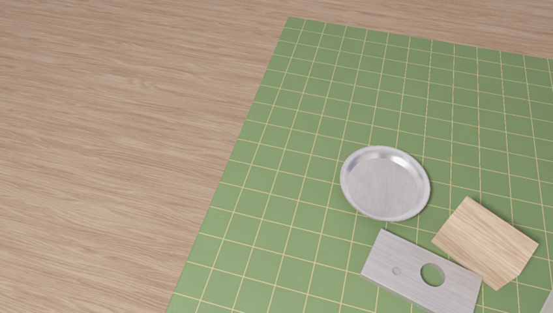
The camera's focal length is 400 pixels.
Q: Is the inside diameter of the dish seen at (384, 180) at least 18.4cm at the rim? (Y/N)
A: N
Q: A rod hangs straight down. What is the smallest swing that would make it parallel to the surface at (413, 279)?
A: 90 deg
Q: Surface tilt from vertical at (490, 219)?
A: 90 deg
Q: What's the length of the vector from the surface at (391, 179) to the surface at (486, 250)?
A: 13.3cm
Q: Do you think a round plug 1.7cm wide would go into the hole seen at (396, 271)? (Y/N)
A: N
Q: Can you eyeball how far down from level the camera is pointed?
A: 55 deg
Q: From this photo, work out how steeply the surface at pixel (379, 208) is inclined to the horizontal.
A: 0 deg
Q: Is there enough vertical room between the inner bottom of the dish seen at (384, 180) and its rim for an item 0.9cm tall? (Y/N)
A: Y
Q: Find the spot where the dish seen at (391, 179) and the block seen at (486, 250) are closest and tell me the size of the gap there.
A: 2.7cm
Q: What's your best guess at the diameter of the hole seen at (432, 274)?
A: 2.5cm
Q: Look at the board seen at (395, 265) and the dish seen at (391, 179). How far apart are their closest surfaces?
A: 0.7cm
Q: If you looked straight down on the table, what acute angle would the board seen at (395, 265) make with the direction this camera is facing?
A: 60 deg
